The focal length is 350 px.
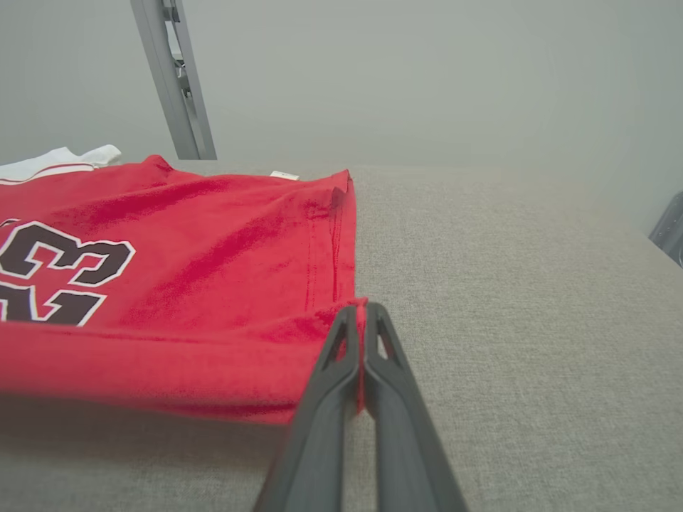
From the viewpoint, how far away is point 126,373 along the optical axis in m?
0.130

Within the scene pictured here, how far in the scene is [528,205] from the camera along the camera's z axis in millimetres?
328

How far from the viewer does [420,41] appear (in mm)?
557

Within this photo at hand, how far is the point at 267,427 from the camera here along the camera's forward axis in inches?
5.85

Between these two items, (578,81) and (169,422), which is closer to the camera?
(169,422)

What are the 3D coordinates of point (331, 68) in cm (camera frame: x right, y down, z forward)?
(-1.6, -30.2, 59.1)

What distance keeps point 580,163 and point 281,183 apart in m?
0.597

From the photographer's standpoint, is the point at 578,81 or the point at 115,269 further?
the point at 578,81

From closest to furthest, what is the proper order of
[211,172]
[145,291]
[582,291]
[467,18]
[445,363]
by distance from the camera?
[445,363]
[145,291]
[582,291]
[211,172]
[467,18]

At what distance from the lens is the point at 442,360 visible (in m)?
0.180

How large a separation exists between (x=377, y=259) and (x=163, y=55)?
22.47 inches

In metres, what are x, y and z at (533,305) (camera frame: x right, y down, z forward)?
(0.123, 0.031, 0.216)

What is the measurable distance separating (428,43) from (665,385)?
0.555 m

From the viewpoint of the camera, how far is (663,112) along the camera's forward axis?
1.873ft

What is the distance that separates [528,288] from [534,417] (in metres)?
0.096

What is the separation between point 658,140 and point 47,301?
862 millimetres

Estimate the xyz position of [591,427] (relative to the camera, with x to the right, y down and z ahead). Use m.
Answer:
(0.119, 0.081, 0.153)

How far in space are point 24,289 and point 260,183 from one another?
0.178 meters

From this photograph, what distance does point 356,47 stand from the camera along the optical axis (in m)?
0.571

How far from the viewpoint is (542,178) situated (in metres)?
0.385

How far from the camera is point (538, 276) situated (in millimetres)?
240

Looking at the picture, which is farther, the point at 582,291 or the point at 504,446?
the point at 582,291

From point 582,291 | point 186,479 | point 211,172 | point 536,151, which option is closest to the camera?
point 186,479
